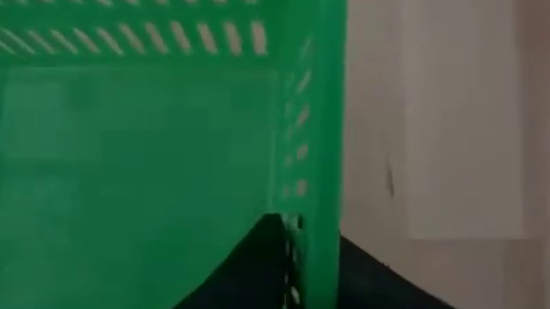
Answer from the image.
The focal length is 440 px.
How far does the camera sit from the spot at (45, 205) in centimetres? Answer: Around 15.3 centimeters.
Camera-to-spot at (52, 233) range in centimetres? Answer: Around 15.2 centimeters.
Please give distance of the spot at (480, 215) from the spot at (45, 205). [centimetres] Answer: Around 14.9 centimeters.
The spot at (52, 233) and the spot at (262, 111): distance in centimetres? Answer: Around 8.5 centimeters.
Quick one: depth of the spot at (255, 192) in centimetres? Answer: Around 14.8 centimeters.
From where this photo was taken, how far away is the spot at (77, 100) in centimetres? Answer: Around 15.5 centimeters.
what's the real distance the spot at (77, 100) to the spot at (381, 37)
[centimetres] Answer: Around 10.8 centimeters.
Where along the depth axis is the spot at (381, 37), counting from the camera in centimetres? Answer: Around 15.0 centimeters.
